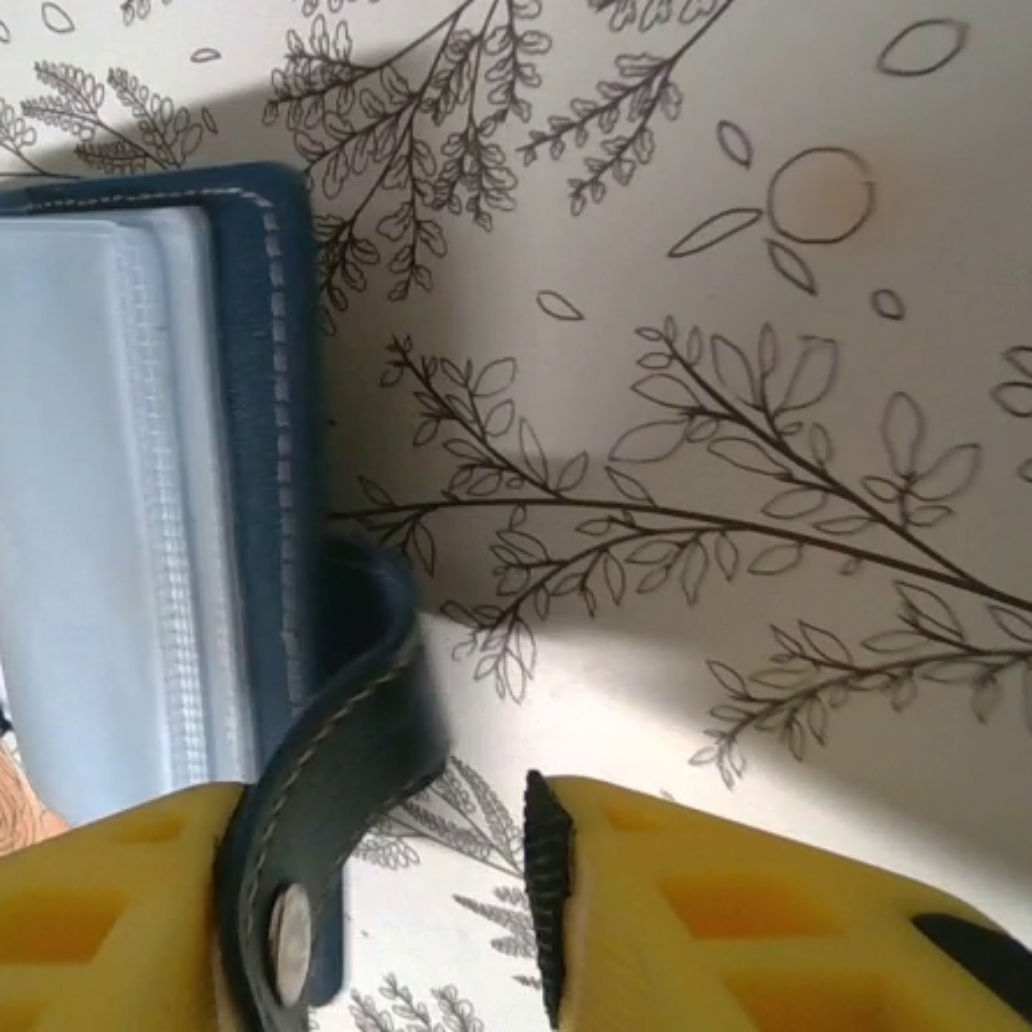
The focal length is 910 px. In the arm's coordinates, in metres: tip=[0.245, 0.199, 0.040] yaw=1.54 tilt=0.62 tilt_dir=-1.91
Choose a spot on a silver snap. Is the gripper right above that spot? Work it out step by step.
Silver snap: at (291, 928)
Going straight down, the gripper lands at: (394, 819)
Error right in the picture ≈ -0.002 m
Error up in the picture ≈ -0.003 m
Picture right, in the arm's axes = (cos(yaw), sin(yaw)) = (cos(1.54), sin(1.54)) = (0.031, 1.000)
Picture up, in the arm's axes = (-sin(yaw), cos(yaw)) = (-1.000, 0.031)
Move = error right · picture right + error up · picture up = -0.002 · (0.031, 1.000) + (-0.003) · (-1.000, 0.031) = (0.003, -0.002) m
Target = tip + move = (0.245, 0.199) + (0.003, -0.002) = (0.248, 0.197) m
Length of the move = √(0.003² + (-0.002)²) = 0.004 m
Lined up (within 0.02 m)? 0.004 < 0.02, so yes
